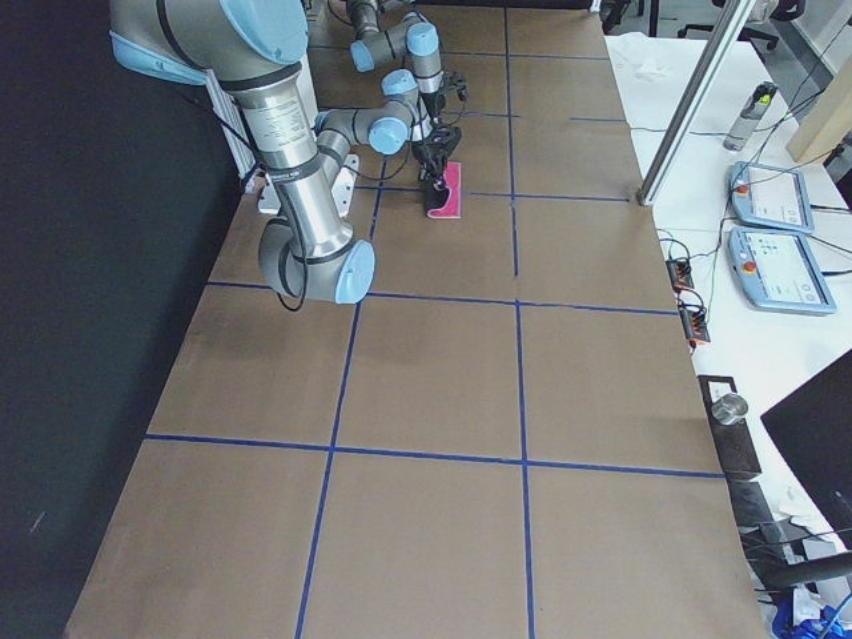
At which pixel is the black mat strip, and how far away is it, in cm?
(739, 457), 105.2 cm
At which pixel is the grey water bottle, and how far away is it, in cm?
(756, 105), 165.6 cm
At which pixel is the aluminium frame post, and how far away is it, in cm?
(692, 117), 118.5 cm
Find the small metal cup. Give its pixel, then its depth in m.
(726, 409), 1.083 m
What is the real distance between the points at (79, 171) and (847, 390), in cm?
136.2
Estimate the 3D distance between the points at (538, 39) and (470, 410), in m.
1.665
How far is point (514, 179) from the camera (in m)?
1.508
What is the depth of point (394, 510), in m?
0.955
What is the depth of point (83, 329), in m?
0.942
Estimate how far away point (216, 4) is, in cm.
57.8
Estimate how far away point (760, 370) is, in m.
1.247
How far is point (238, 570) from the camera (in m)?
0.895
